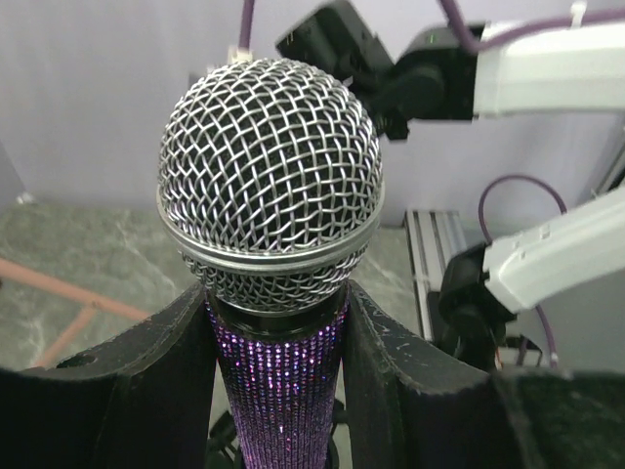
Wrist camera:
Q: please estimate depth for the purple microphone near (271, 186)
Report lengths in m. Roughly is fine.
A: It's 0.08 m away.
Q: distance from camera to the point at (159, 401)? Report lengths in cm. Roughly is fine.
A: Approximately 8 cm.
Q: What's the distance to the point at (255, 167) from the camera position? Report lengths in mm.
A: Maybe 76 mm.
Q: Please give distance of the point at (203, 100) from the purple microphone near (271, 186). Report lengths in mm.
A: That's roughly 23 mm.
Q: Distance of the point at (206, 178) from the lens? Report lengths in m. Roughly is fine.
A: The camera is 0.08 m from the point at (206, 178).
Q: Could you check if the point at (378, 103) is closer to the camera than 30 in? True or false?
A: true
